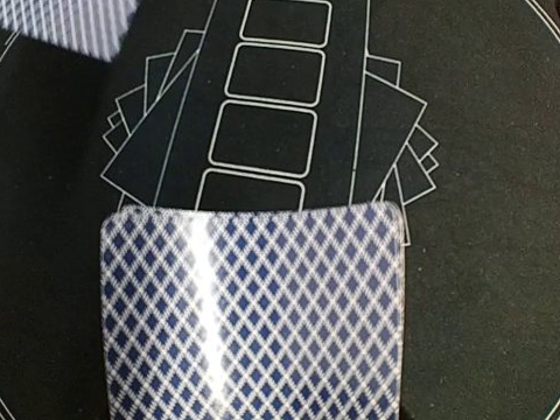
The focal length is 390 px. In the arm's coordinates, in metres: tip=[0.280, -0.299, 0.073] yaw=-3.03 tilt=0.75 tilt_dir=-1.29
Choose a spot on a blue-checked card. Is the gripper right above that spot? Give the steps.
Blue-checked card: pixel (253, 324)
Spot straight below the gripper: (253, 397)
Error right in the picture ≈ 0.005 m
Error up in the picture ≈ 0.021 m
Picture right, in the arm's axes = (cos(yaw), sin(yaw)) = (cos(-3.03), sin(-3.03)) = (-0.994, -0.111)
Picture up, in the arm's axes = (-sin(yaw), cos(yaw)) = (0.111, -0.994)
Move = error right × picture right + error up × picture up = 0.005 × (-0.994, -0.111) + 0.021 × (0.111, -0.994) = (-0.003, -0.021) m
New position = tip + move = (0.280, -0.299) + (-0.003, -0.021) = (0.277, -0.320) m
Distance to move = √((-0.003)² + (-0.021)²) = 0.021 m
Lined up (within 0.02 m)? 0.021 ≥ 0.02, so no
